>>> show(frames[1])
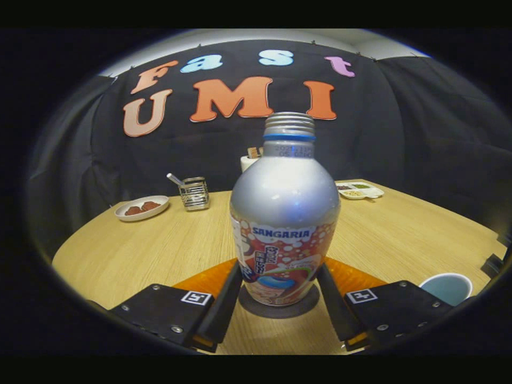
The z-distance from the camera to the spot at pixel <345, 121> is 66.9 cm.
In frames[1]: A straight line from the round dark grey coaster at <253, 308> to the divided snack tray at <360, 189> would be 53.9 cm long.
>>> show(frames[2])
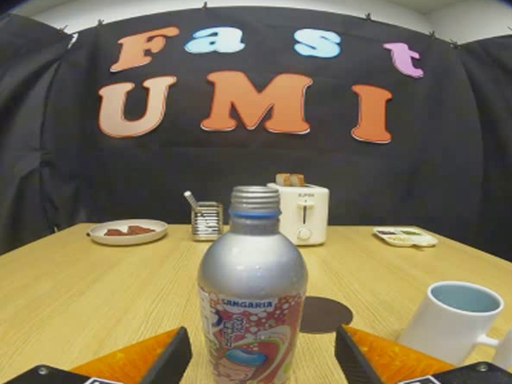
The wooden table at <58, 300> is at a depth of 28.8 cm.
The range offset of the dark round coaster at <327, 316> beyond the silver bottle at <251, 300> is 14.2 cm.
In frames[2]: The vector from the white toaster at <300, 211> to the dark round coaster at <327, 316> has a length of 35.1 cm.
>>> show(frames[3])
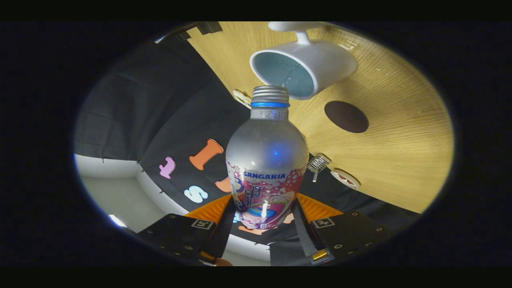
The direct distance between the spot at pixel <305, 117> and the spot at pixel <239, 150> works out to 31.4 cm.
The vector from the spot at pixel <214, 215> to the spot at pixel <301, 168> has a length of 8.0 cm.
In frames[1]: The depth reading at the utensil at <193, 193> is 47.0 cm.
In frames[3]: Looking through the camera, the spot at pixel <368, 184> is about 32.9 cm away.
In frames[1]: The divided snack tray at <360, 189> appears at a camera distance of 51.7 cm.
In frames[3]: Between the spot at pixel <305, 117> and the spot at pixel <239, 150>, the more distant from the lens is the spot at pixel <305, 117>.
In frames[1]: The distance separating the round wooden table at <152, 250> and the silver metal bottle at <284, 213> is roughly 33.6 cm.
